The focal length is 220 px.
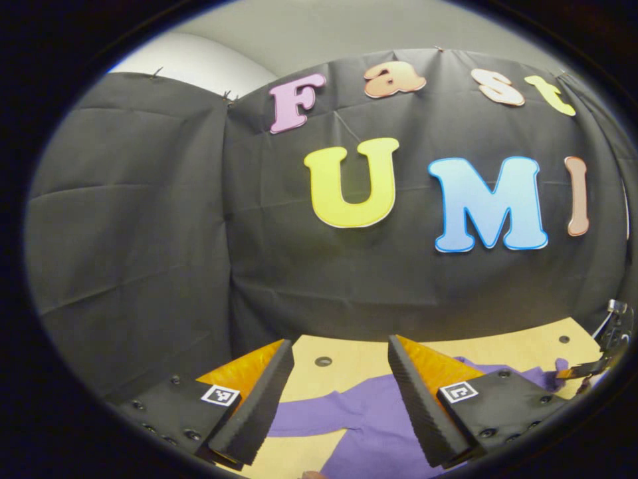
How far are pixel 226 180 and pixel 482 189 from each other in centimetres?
115.7

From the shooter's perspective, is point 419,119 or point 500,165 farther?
point 419,119

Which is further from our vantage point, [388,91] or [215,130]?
[215,130]

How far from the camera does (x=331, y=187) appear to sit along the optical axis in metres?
0.762

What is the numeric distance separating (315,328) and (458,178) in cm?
84.5

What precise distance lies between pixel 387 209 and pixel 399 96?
0.547m

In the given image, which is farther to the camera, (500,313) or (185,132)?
(185,132)

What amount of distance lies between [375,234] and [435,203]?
0.763 ft

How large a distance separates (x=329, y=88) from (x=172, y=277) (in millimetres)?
1171

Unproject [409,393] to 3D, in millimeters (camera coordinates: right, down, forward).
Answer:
(42, 87, 71)

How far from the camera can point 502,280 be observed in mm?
481

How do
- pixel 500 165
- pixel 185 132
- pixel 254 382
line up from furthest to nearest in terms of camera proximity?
pixel 185 132, pixel 500 165, pixel 254 382

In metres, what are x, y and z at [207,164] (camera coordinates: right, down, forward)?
(-0.612, -0.457, 0.975)

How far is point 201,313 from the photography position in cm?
82.7

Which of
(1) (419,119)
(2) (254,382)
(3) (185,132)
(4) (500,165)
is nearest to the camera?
(2) (254,382)

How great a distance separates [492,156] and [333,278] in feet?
2.498

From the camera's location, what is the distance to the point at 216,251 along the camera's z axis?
998 millimetres

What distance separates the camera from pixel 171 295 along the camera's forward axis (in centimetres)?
70.0

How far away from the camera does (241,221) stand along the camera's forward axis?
99.7 cm

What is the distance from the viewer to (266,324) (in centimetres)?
95.6

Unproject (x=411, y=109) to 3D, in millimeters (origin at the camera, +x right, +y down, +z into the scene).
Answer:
(329, -563, 604)

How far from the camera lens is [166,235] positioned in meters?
0.730

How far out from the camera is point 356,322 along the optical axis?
2.434ft
